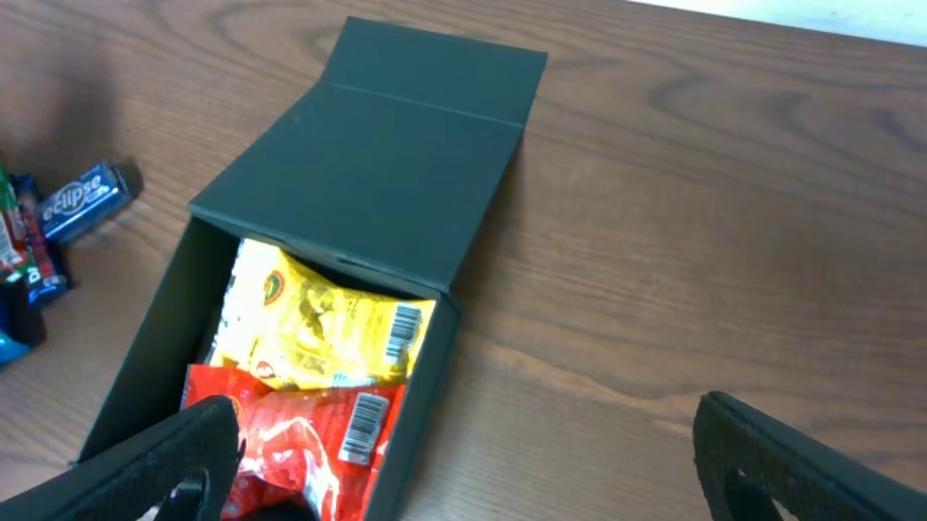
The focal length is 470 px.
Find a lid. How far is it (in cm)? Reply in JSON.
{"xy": [362, 183], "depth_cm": 35.2}
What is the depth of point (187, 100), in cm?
46.1
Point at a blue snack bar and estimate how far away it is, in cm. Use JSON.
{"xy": [91, 196], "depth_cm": 41.9}
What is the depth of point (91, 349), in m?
0.404
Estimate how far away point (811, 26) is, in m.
0.395
